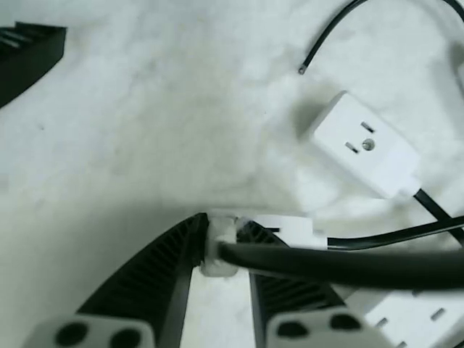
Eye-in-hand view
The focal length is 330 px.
- the plug at (370,151) measured width (m): 0.03
- max dimension of the plug at (370,151) (m): 0.06
